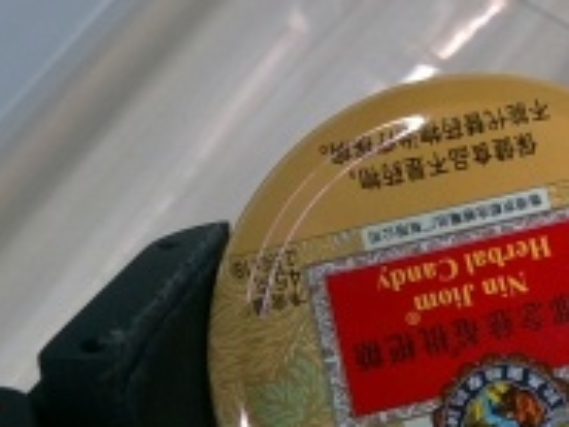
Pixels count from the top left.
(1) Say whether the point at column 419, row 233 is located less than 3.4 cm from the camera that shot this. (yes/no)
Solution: no
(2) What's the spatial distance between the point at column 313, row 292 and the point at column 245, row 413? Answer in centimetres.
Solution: My estimate is 1.6 cm.
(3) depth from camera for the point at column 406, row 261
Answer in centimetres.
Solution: It's 8.0 cm away.
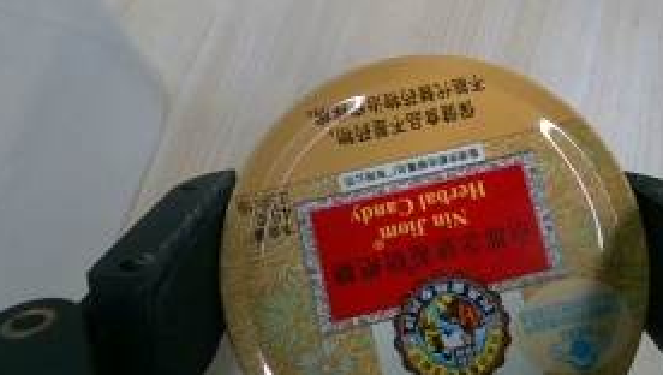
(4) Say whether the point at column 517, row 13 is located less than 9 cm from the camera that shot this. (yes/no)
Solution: no
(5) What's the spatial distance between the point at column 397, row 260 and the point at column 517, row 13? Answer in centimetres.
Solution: My estimate is 12.6 cm.
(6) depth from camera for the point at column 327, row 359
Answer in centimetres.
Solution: It's 8.0 cm away.
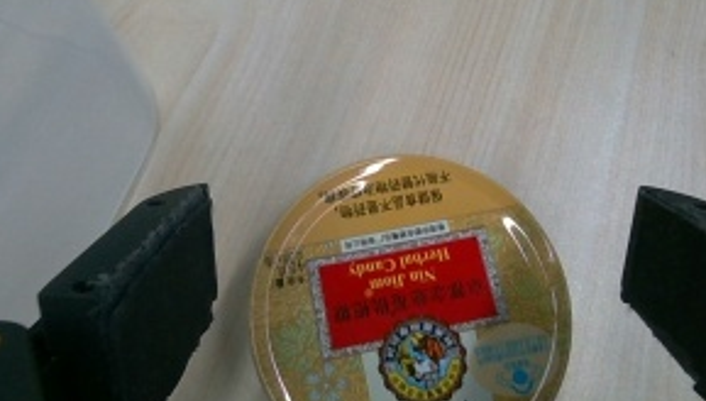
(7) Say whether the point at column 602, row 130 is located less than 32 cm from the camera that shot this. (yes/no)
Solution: yes
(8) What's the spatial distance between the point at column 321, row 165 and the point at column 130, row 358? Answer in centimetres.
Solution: My estimate is 9.0 cm.
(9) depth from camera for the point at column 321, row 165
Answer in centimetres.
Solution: It's 15.1 cm away.
